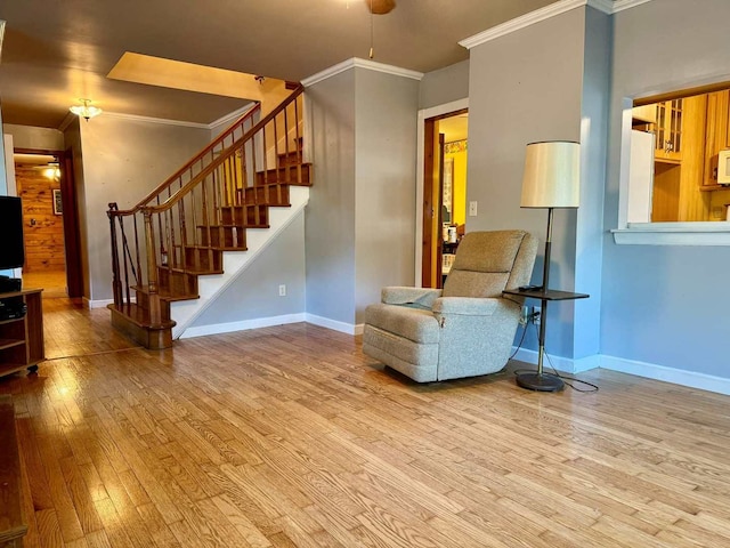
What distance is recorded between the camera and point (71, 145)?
664 cm

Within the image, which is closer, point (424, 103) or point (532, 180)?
point (532, 180)

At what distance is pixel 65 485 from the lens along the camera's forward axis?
1899mm

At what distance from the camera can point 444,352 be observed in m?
2.96

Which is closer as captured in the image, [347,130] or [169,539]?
[169,539]

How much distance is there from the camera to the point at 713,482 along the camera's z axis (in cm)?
190

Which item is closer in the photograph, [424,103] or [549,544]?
[549,544]

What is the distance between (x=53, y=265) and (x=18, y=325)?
9170 mm

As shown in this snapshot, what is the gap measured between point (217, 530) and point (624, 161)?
322cm

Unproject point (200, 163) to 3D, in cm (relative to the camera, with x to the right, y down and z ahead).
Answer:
(-227, -151, 666)

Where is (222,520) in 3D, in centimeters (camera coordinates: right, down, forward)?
(-49, 85, 168)

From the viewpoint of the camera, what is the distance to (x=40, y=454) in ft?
7.09

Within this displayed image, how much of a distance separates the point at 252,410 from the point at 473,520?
1432 millimetres

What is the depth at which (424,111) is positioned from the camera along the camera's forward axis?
4727 mm

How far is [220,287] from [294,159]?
1731 millimetres

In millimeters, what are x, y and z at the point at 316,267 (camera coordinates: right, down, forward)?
(-504, -65, 5031)

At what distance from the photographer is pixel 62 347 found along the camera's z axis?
4.17m

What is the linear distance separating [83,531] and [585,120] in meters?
3.40

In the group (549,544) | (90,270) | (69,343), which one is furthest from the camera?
(90,270)

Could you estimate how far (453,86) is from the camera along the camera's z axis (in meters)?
4.42

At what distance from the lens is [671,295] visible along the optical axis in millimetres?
3092

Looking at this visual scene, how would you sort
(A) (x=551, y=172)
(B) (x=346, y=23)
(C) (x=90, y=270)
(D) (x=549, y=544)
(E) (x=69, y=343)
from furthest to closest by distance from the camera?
(C) (x=90, y=270)
(E) (x=69, y=343)
(B) (x=346, y=23)
(A) (x=551, y=172)
(D) (x=549, y=544)

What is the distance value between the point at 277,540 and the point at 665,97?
11.0 feet
